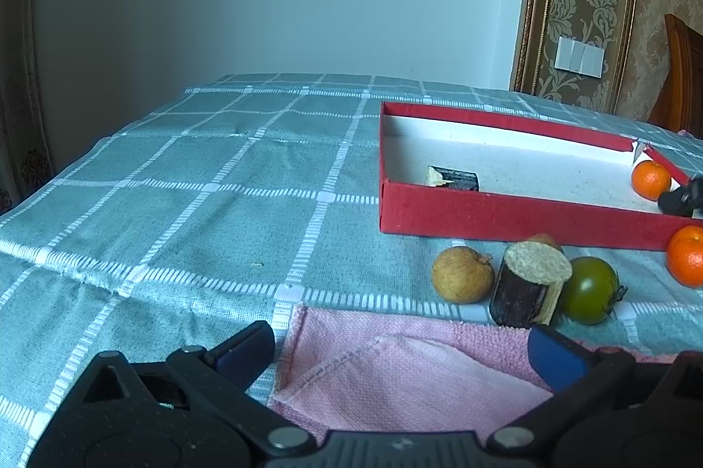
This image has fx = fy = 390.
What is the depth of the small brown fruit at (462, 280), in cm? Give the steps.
Real size ≈ 2.8 cm
Edges: (462, 246), (462, 303)
Apparent size = 303 - 246 = 57 px
Depth = focal length · real size / apparent size = 390 · 2.8 / 57 = 19.2 cm
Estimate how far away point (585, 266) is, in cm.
17.3
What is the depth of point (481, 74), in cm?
93.8
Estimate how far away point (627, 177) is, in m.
0.376
